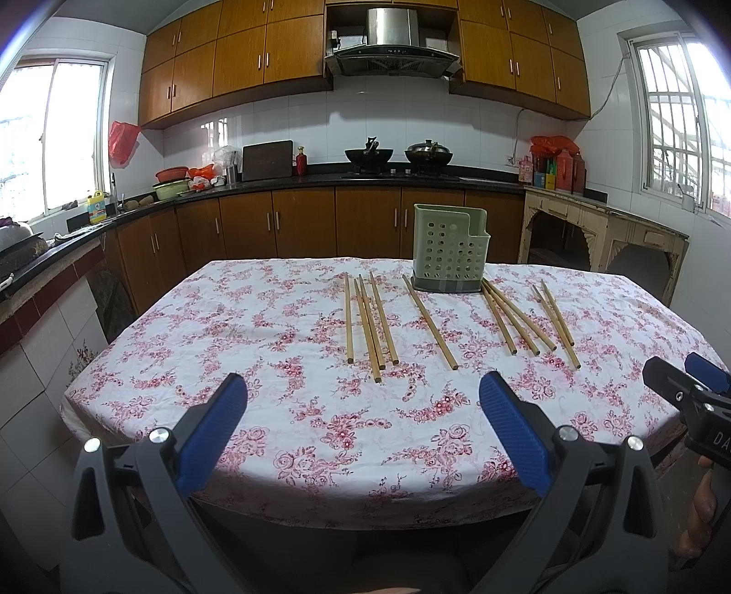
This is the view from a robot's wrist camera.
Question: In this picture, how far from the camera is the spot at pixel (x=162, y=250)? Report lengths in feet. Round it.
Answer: About 5 ft

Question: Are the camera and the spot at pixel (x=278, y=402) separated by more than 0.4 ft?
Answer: Yes

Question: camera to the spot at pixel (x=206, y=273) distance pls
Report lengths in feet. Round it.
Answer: About 2 ft

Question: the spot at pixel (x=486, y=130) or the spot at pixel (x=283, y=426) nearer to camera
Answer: The spot at pixel (x=283, y=426)

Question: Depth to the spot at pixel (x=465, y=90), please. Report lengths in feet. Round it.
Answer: About 5 ft

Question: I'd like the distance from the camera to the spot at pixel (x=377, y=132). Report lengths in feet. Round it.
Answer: About 6 ft

